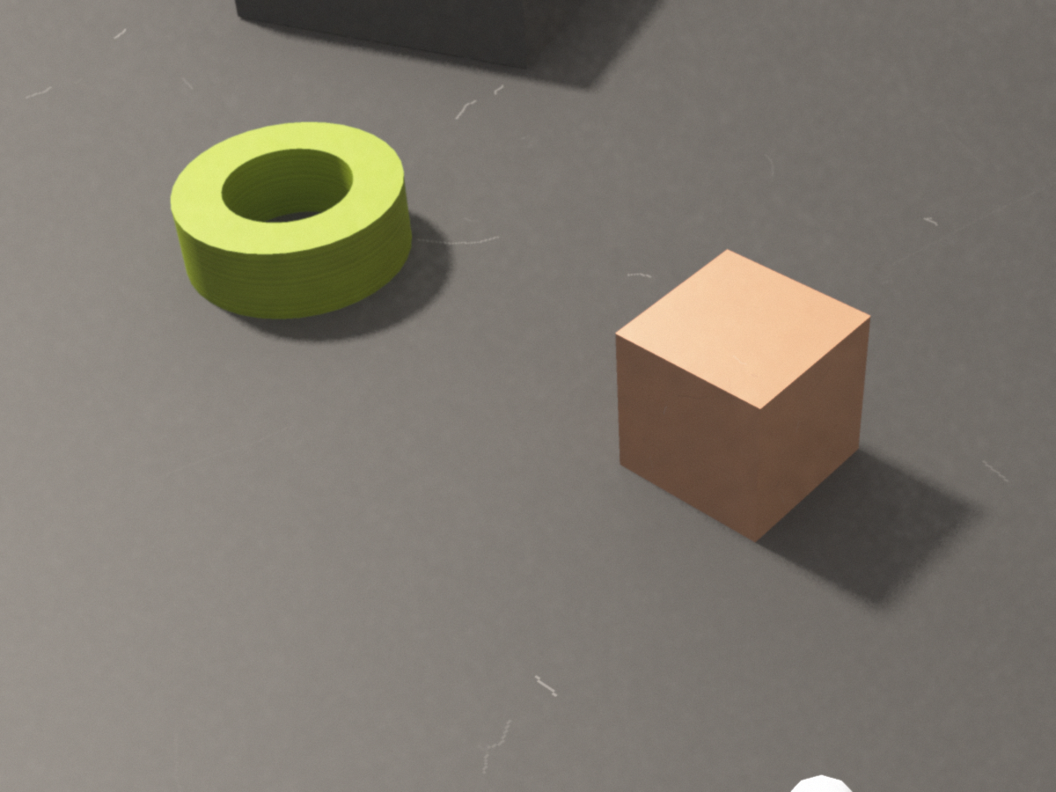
* **the block at (741, 392) ↔ pixel (135, 561) distance:** 0.13 m
* **the block at (741, 392) distance to camera:** 0.32 m
* **viewer distance to pixel (722, 507):** 0.34 m
* **pixel (398, 4) compared to pixel (258, 781), nearer:** pixel (258, 781)
* **pixel (135, 561) z-depth:** 0.34 m
* **viewer distance to pixel (387, 734):** 0.30 m
* **depth to pixel (191, 184):** 0.41 m
* **pixel (981, 428) camera range:** 0.36 m
